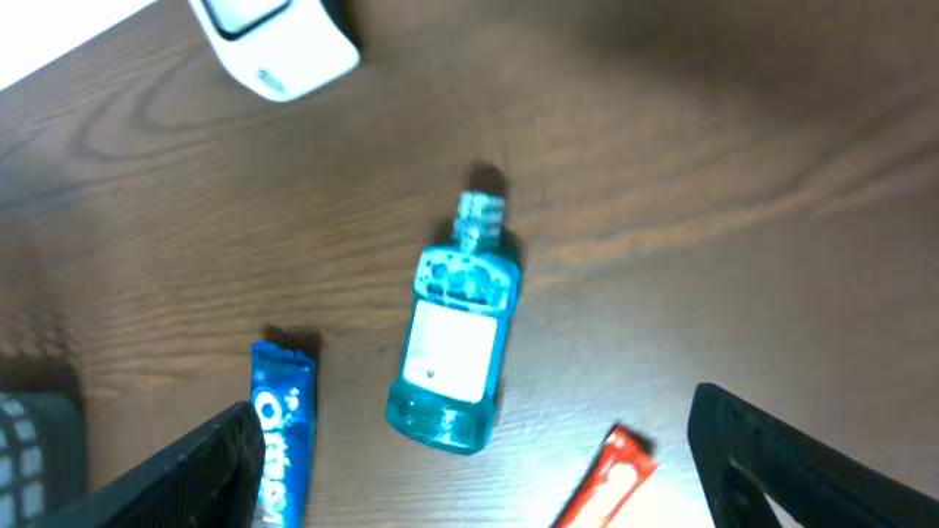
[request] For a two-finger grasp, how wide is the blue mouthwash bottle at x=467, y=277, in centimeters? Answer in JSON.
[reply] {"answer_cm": 6.6}
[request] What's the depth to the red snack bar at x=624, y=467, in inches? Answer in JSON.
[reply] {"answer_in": 12.1}
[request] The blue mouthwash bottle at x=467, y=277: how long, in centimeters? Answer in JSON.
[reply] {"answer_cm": 17.0}
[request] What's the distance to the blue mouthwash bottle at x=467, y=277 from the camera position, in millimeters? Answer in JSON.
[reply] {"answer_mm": 313}
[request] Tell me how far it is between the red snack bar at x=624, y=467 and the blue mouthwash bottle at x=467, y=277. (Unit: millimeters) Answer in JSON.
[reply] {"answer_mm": 159}
